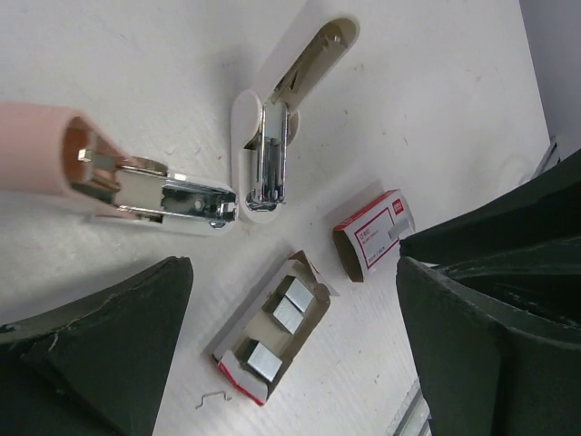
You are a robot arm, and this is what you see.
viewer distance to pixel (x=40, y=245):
13 cm
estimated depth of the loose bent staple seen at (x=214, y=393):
17 cm
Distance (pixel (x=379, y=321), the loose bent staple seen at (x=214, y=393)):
13 cm
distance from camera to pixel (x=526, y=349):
6 cm
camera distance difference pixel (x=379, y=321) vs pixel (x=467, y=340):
17 cm
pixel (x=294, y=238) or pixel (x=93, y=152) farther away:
Pixel (x=294, y=238)
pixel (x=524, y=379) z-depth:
7 cm
